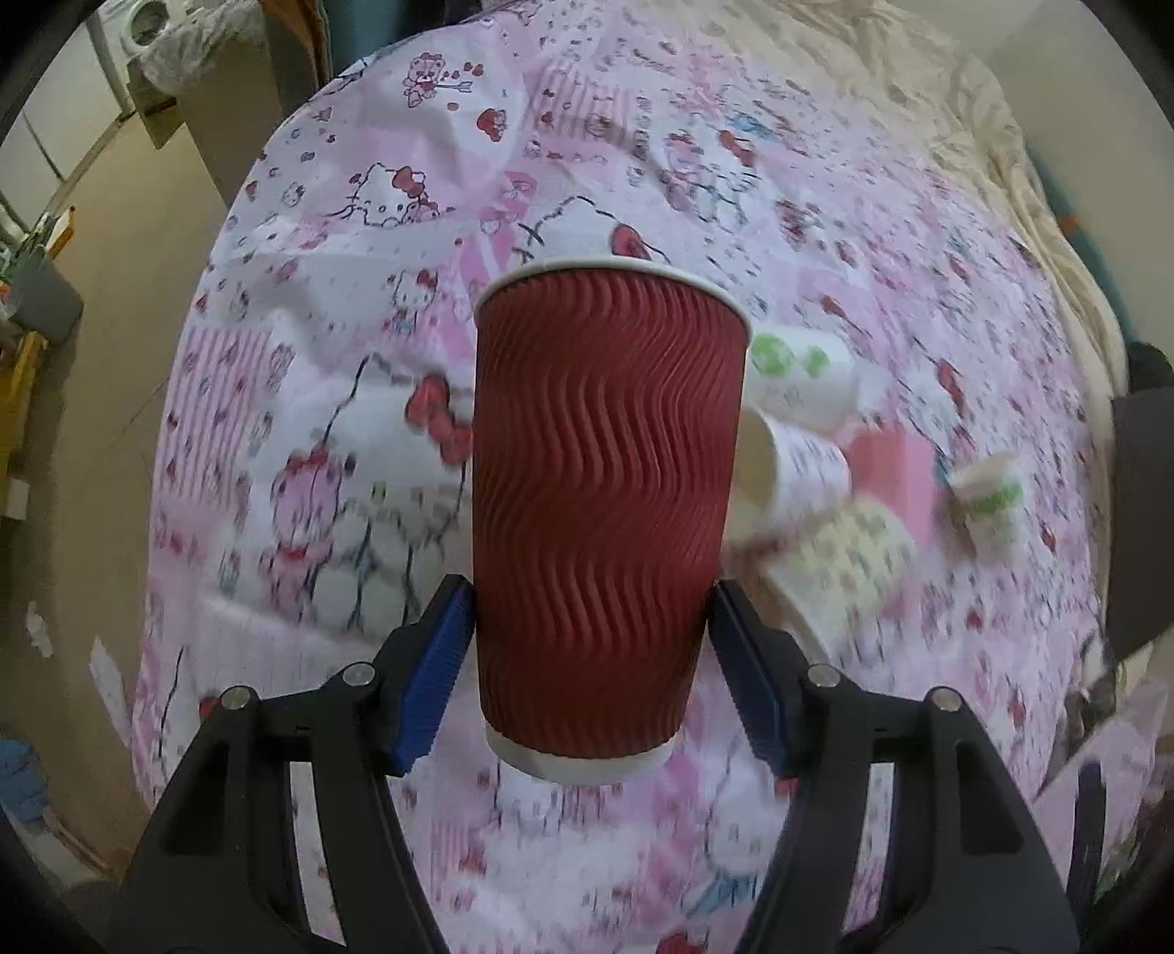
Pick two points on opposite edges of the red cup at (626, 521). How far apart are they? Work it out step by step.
Physical span: about 6.2 cm
Edge pixels: (472, 516), (722, 525)
Span in pixels = sqrt((722 - 472)^2 + (525 - 516)^2) = 250 px
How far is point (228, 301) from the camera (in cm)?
18.9
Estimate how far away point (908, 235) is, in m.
0.36
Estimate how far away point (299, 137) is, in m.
0.19
